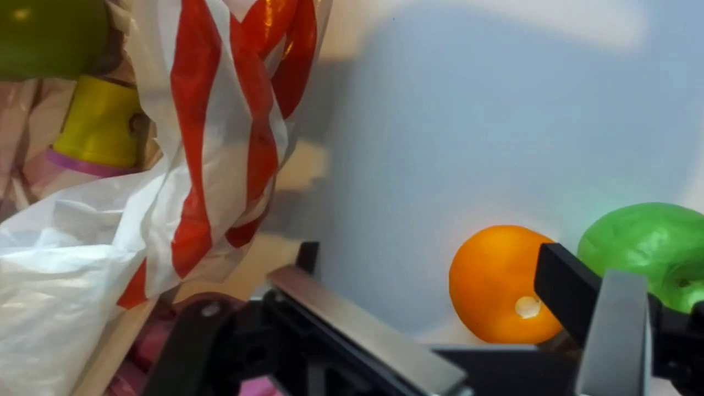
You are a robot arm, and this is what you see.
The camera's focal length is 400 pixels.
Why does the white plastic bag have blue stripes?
The stripes on the white plastic bag are red-orange, not blue.
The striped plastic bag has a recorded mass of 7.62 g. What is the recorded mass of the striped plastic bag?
The recorded mass of the striped plastic bag is 7.62 g.
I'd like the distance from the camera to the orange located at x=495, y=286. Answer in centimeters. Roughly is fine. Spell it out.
Twenty-four centimetres.
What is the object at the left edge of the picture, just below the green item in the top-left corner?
It appears to be a small yellow cup-shaped object with a purple rim.
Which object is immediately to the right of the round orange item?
A shiny green object
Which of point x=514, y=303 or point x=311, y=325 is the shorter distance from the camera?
Point x=311, y=325.
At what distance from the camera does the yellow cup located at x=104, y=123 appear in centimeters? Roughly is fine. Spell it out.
Twenty-four centimetres.
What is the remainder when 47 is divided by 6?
The remainder is 5
